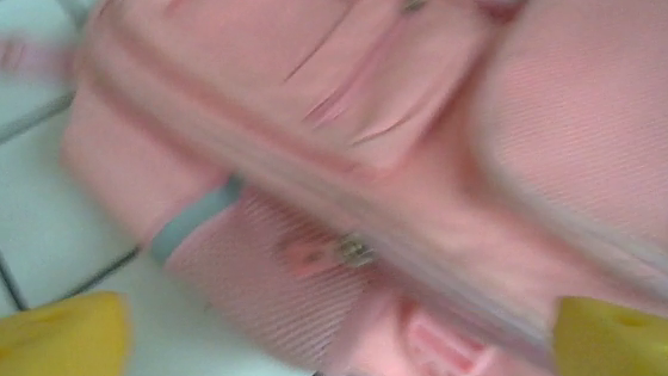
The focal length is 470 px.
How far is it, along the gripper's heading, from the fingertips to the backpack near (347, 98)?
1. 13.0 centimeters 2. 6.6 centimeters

1. 13.0 centimeters

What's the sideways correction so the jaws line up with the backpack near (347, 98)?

right: 0.5 centimeters

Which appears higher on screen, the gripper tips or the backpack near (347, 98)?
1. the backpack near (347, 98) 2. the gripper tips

1. the backpack near (347, 98)

